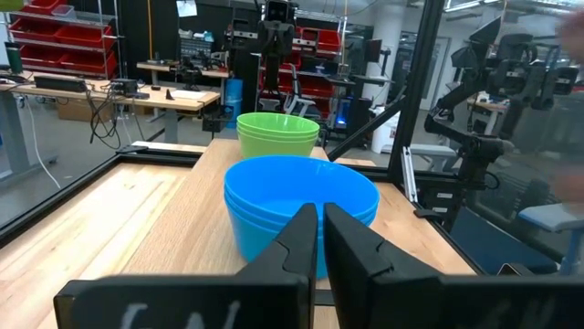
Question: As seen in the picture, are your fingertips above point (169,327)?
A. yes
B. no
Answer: A

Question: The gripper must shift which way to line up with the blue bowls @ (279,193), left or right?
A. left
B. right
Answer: A

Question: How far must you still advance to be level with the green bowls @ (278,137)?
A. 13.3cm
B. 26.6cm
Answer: B

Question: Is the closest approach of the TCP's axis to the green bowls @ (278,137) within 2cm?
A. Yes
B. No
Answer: B

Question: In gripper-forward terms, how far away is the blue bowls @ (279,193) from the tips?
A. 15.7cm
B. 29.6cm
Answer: A

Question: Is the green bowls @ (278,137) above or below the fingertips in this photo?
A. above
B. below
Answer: A

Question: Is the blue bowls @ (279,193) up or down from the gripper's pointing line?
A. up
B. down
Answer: B

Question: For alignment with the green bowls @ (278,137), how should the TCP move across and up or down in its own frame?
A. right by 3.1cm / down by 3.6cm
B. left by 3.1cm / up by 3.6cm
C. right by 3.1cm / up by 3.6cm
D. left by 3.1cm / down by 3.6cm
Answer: D

